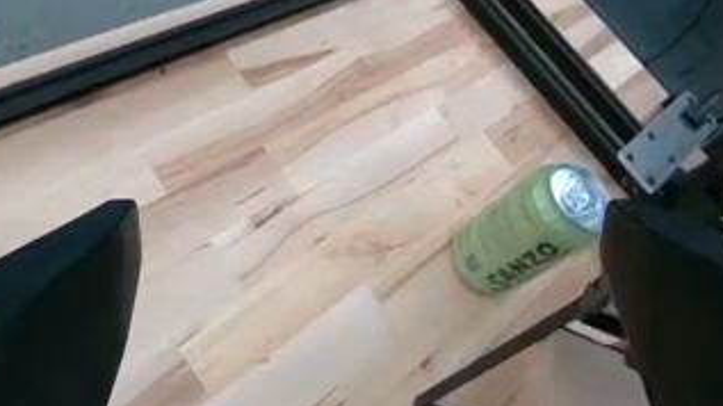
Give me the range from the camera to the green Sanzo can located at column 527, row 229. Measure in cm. 54.3 centimeters
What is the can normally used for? It is normally used to hold a drink.
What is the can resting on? The can is resting on the wooden surface.
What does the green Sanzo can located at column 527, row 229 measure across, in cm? 6.6 centimeters
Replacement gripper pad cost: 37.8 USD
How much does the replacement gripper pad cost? The replacement gripper pad costs 37.8 USD.
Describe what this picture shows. A drink can stands on a light wooden surface with black rails along its edges, and dark gripper fingers show at the left and right sides of the view.
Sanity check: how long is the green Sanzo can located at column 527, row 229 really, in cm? 13.4 centimeters
